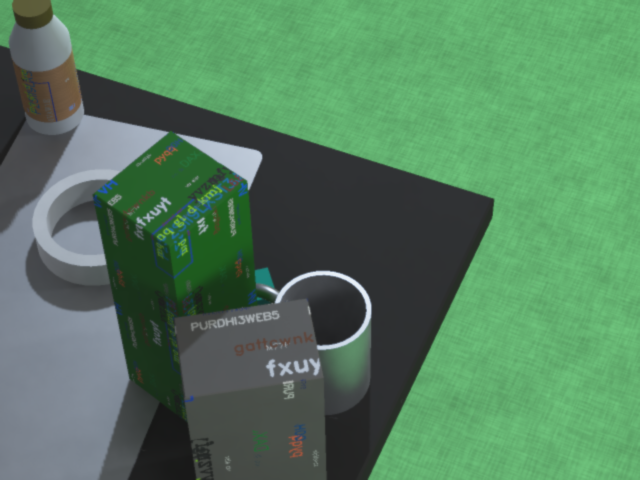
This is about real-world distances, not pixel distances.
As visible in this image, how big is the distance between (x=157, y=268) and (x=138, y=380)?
0.559ft

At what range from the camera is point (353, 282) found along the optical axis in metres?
1.093

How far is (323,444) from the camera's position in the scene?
1006 millimetres

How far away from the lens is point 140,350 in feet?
3.578

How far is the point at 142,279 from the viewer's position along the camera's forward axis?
101.1 centimetres

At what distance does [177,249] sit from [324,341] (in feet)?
0.744

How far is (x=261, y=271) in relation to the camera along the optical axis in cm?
117.9

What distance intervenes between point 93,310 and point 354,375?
216 mm

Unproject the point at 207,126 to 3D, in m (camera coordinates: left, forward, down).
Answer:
(0.093, 1.301, -0.094)

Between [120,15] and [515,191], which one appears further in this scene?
[120,15]

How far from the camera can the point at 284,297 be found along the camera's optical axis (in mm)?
1092

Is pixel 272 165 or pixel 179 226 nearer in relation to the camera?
pixel 179 226

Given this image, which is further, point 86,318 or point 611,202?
point 611,202

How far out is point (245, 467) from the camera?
101.1cm

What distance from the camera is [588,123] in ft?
7.194

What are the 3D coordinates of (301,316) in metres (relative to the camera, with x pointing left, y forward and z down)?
(0.012, 0.975, 0.048)

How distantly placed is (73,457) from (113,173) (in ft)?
0.805
